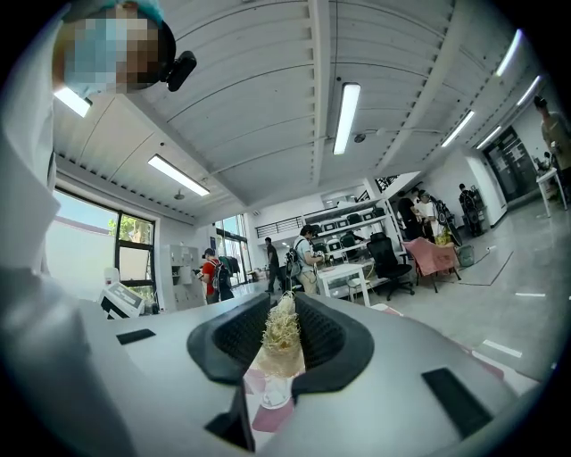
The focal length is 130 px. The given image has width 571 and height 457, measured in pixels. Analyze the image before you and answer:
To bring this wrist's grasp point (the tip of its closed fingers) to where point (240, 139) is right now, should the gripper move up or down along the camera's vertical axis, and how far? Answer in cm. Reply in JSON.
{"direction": "up", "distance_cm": 136.2}

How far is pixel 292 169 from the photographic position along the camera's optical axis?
2772 millimetres

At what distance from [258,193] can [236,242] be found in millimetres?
2348

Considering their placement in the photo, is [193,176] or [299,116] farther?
[193,176]

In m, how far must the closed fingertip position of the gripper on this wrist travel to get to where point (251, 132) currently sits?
2.189

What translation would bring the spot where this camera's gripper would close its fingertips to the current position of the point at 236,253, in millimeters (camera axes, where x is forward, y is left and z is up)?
(4700, 1748, -942)

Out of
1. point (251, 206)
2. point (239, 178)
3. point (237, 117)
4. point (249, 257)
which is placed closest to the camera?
point (237, 117)

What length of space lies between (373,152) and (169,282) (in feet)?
17.407

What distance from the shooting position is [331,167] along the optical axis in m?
2.931

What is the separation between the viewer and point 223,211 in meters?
3.620

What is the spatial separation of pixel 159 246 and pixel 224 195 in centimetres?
200.0

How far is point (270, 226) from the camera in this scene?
4796 mm

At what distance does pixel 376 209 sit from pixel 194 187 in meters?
3.615

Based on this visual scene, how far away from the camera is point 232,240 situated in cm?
468.6

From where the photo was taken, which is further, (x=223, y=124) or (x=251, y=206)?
(x=251, y=206)

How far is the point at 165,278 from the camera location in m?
2.227

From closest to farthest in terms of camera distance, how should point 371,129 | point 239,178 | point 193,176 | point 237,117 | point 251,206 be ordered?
1. point 237,117
2. point 371,129
3. point 193,176
4. point 239,178
5. point 251,206

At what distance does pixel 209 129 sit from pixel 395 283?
385.0cm

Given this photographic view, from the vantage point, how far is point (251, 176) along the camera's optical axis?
8.872 ft

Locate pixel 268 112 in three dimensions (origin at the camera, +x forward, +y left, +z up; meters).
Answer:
(1.447, 0.209, 1.497)

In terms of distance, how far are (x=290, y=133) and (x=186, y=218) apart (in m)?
3.561

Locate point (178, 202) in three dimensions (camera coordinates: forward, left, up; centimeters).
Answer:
(279.3, 258.1, 59.3)

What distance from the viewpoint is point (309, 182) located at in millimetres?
3401

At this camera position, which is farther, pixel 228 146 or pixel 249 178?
pixel 249 178

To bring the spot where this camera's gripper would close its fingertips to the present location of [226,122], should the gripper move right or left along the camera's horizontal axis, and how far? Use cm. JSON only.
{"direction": "left", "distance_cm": 75.8}

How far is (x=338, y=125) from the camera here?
57.72 inches

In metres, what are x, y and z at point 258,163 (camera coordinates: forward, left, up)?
(2.391, 0.488, 1.183)
